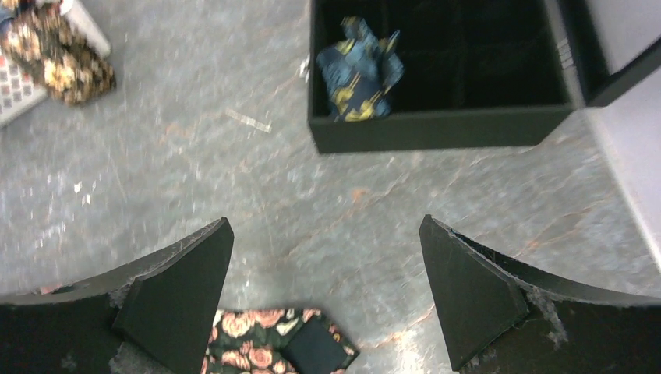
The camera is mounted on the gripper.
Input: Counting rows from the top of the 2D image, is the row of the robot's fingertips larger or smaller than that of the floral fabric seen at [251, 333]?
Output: The row number is smaller for the robot's fingertips.
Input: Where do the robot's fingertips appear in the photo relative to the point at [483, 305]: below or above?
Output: In the photo, the robot's fingertips are above the point at [483, 305].
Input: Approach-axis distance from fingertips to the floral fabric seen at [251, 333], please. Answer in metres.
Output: 0.017 metres from the fingertips.
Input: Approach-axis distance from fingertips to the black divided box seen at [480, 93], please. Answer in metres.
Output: 0.235 metres from the fingertips.
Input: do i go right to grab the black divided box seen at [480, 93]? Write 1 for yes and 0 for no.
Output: 1
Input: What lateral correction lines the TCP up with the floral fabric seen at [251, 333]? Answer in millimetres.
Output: I'd say 75 millimetres to the left.
